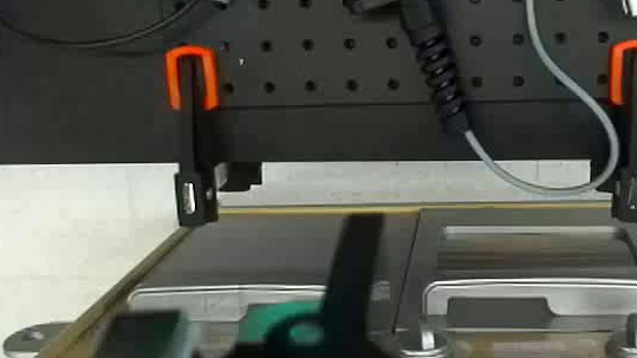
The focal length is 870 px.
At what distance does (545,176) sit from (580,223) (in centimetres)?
15.7

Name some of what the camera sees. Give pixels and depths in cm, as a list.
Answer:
- clamps [636, 73]: 47.5 cm

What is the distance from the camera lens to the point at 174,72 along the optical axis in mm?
540

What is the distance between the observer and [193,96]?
0.54 meters

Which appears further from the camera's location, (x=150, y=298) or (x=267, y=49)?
(x=150, y=298)

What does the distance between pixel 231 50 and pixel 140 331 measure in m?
0.44

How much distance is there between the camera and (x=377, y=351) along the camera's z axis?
0.367 ft

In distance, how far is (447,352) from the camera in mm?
771

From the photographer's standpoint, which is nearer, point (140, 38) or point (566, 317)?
point (140, 38)

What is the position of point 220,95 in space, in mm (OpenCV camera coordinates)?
(-59, -52, 553)

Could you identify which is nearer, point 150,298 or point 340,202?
point 150,298

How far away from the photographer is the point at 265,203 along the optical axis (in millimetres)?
1337

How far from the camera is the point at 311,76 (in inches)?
21.17

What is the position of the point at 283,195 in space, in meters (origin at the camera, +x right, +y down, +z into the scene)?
(-0.049, 0.024, 1.330)

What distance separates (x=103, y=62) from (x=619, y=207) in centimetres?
32.9

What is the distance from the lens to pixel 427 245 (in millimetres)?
1068

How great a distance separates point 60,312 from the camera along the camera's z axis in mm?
1454

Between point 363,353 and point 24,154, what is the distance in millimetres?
521
